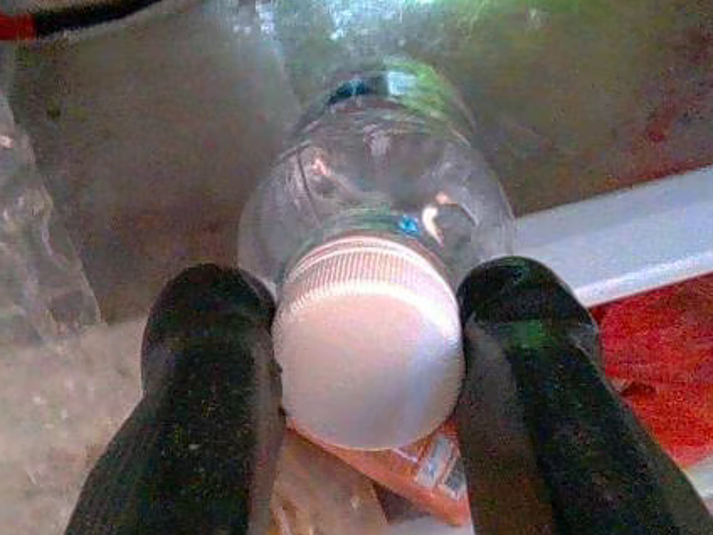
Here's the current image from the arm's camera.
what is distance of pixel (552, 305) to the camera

About 87 millimeters

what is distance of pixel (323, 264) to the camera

About 90 millimeters

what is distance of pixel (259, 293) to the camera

About 90 millimeters

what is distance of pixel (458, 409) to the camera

About 94 millimeters

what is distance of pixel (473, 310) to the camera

About 92 millimeters

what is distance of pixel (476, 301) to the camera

About 92 millimeters

